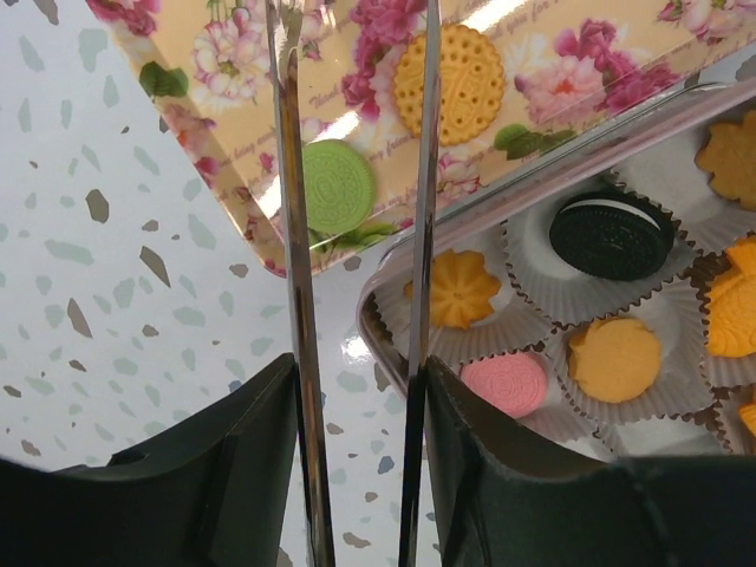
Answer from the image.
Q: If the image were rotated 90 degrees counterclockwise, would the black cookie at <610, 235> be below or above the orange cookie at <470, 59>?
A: above
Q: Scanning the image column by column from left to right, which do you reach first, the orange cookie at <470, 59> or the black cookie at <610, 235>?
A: the orange cookie
